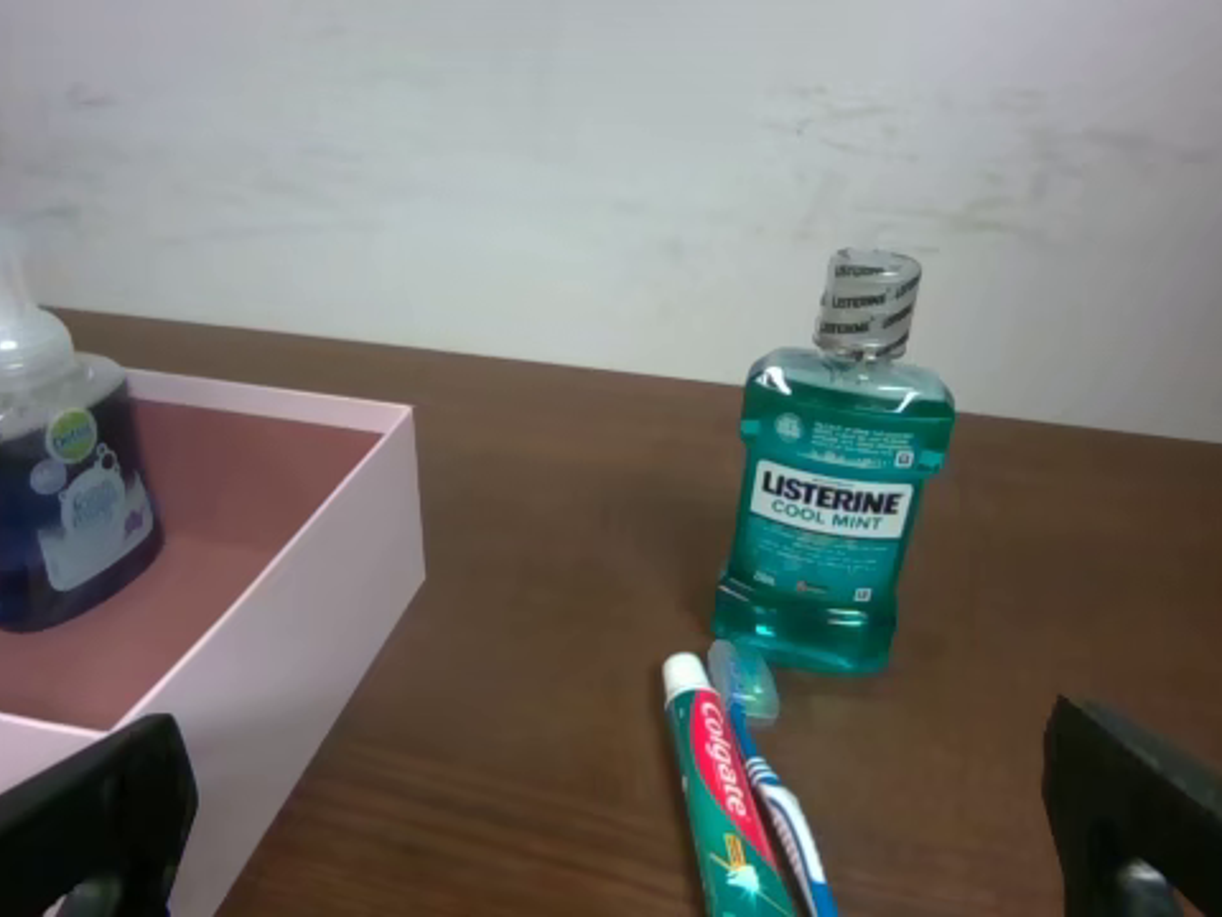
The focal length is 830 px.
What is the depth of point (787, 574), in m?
0.34
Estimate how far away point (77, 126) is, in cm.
63.9
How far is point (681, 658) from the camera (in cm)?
33.1
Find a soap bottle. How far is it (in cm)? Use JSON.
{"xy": [29, 444], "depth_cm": 32.6}
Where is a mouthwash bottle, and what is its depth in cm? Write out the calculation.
Pixel: (851, 411)
Endpoints: (746, 444), (935, 473)
Apparent size = √((935 − 746)² + (473 − 444)²) = 191 px
Physical size ≈ 7.0 cm
Depth = focal length × physical size ÷ apparent size = 830 × 7.0 ÷ 191 = 30.4 cm
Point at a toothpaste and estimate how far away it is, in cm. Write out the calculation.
Pixel: (726, 826)
Endpoints: (685, 801), (748, 779)
Apparent size = √((748 − 685)² + (801 − 779)²) = 67 px
Physical size ≈ 2.3 cm
Depth = focal length × physical size ÷ apparent size = 830 × 2.3 ÷ 67 = 28.5 cm
